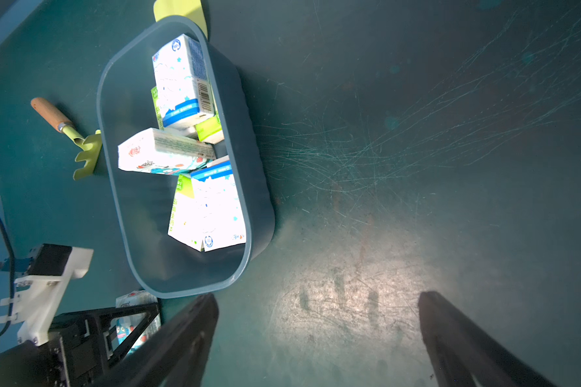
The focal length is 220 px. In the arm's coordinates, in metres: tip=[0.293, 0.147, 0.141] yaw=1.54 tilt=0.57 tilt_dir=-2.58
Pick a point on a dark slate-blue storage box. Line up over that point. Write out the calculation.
Dark slate-blue storage box: pixel (260, 189)
Where the gripper would land: (358, 239)
Offset right in the image ≈ -0.093 m
Offset up in the image ≈ 0.046 m
Image right, in the arm's axes = (cos(yaw), sin(yaw)) = (cos(1.54), sin(1.54)) = (0.031, 1.000)
Image up, in the arm's axes = (-sin(yaw), cos(yaw)) = (-1.000, 0.031)
Move = offset right * image right + offset up * image up = -0.093 * (0.031, 1.000) + 0.046 * (-1.000, 0.031) = (-0.049, -0.092) m
New position = tip + move = (0.293, 0.147) + (-0.049, -0.092) = (0.244, 0.055) m
Distance to move = sqrt((-0.049)^2 + (-0.092)^2) = 0.104 m
Lined up before the move (within 0.02 m)? 0.104 >= 0.02, so no
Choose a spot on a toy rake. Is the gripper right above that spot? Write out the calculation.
Toy rake: pixel (87, 149)
Where the gripper would land: (358, 239)
Offset right in the image ≈ -0.411 m
Offset up in the image ≈ 0.099 m
Image right, in the arm's axes = (cos(yaw), sin(yaw)) = (cos(1.54), sin(1.54)) = (0.031, 1.000)
Image up, in the arm's axes = (-sin(yaw), cos(yaw)) = (-1.000, 0.031)
Move = offset right * image right + offset up * image up = -0.411 * (0.031, 1.000) + 0.099 * (-1.000, 0.031) = (-0.112, -0.408) m
New position = tip + move = (0.293, 0.147) + (-0.112, -0.408) = (0.181, -0.261) m
Distance to move = sqrt((-0.112)^2 + (-0.408)^2) = 0.423 m
Lined up (within 0.02 m)? 0.423 >= 0.02, so no
